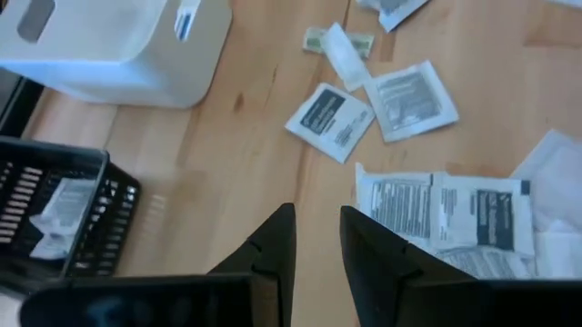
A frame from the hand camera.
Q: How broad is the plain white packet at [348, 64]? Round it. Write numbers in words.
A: Two centimetres
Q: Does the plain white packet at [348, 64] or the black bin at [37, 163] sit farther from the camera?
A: The black bin
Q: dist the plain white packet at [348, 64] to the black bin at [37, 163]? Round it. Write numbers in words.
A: Thirty-one centimetres
